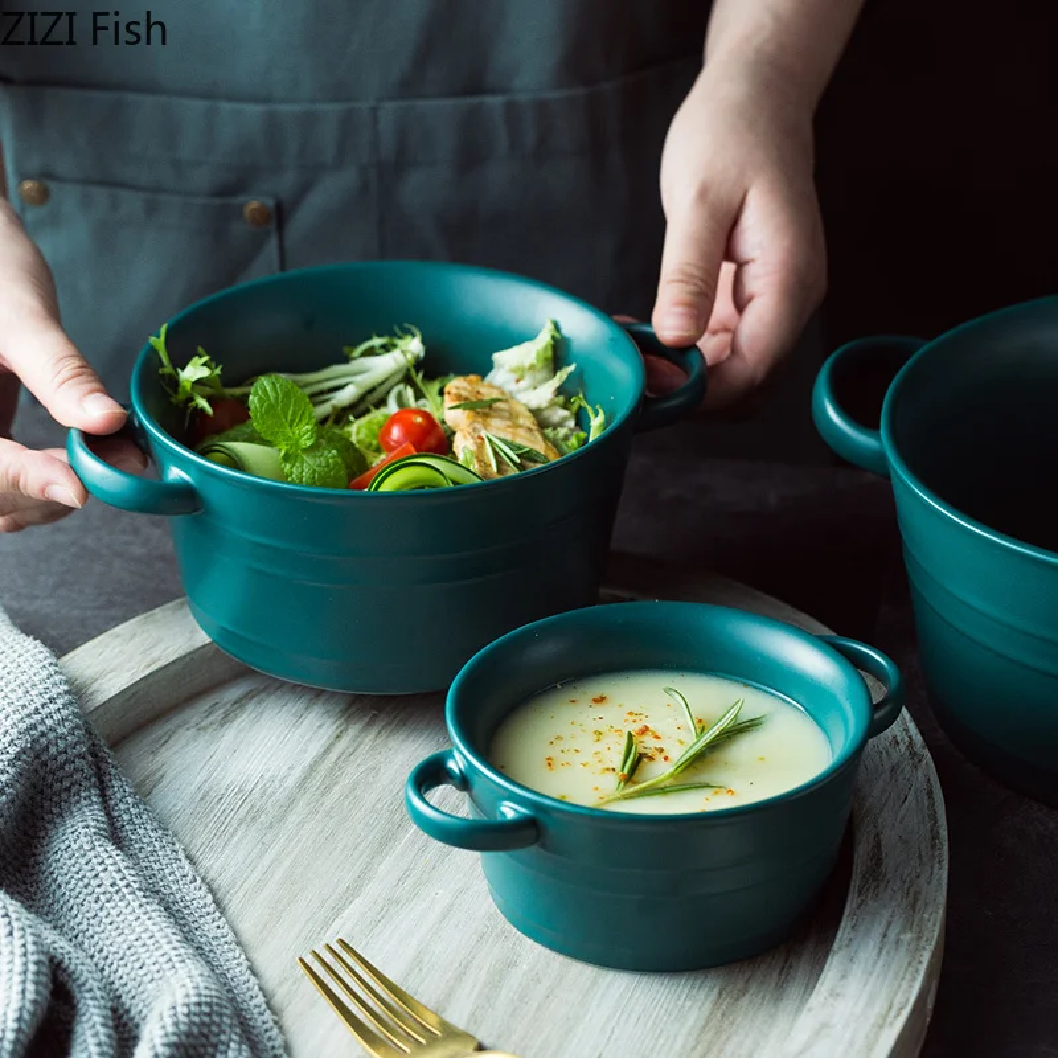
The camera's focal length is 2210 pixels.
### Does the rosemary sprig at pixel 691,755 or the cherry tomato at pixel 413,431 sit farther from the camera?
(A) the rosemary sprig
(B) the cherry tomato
B

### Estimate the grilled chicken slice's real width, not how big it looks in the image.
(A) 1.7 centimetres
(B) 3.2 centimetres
B

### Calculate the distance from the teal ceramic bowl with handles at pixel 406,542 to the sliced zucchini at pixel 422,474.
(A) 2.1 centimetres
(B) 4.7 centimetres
B

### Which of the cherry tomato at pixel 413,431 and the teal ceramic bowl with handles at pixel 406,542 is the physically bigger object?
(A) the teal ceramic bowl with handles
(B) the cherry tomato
A

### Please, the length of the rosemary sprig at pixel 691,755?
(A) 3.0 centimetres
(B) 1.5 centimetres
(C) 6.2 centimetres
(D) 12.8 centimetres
C

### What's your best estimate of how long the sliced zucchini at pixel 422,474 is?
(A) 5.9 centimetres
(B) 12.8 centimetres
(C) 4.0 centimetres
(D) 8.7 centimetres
C

